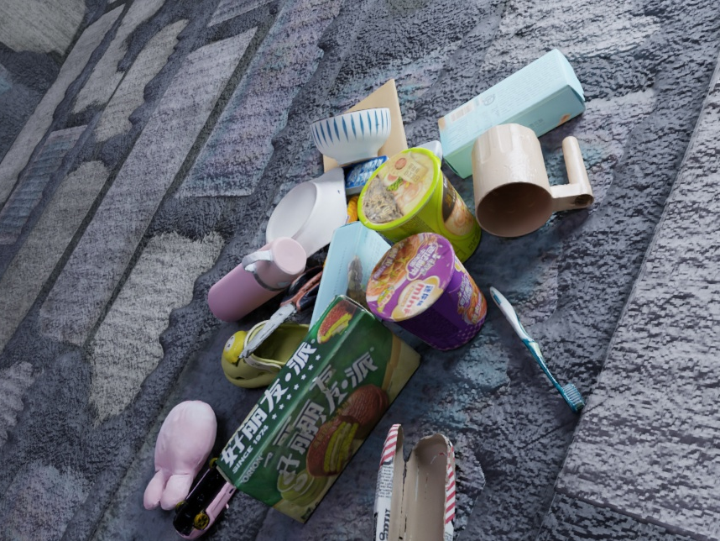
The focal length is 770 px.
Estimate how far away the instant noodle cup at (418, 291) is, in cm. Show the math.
Edges: (378, 262), (485, 320)
Actual size across the view ≈ 13.4 cm
Size in the image = √((485 - 378)² + (320 - 262)²) = 122 px
Distance from the camera = focal length · actual size / size in the image = 770 · 13.4 / 122 = 84.6 cm
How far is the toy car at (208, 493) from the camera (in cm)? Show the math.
Edges: (223, 475), (181, 536)
Actual size across the view ≈ 9.4 cm
Size in the image = √((223 - 181)² + (536 - 475)²) = 74 px
Distance from the camera = focal length · actual size / size in the image = 770 · 9.4 / 74 = 97.8 cm
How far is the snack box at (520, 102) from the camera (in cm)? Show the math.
Edges: (443, 157), (579, 81)
Actual size across the view ≈ 19.3 cm
Size in the image = √((579 - 443)² + (157 - 81)²) = 156 px
Distance from the camera = focal length · actual size / size in the image = 770 · 19.3 / 156 = 95.3 cm
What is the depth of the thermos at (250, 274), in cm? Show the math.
Edges: (209, 308), (303, 248)
Actual size across the view ≈ 15.6 cm
Size in the image = √((303 - 209)² + (308 - 248)²) = 112 px
Distance from the camera = focal length · actual size / size in the image = 770 · 15.6 / 112 = 107.2 cm
